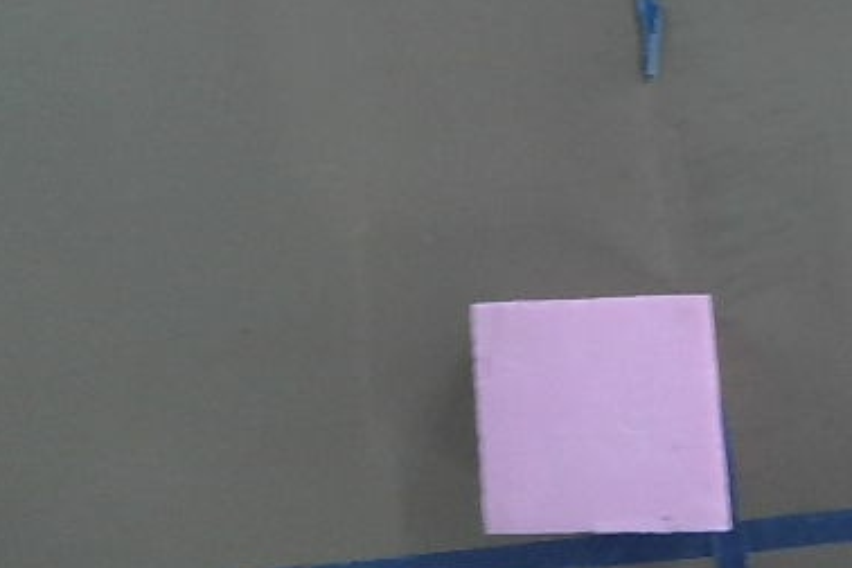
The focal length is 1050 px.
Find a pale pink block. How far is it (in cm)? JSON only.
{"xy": [600, 404], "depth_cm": 26.5}
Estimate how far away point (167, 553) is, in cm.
32.6
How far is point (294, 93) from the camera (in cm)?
33.7
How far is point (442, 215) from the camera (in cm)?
33.2
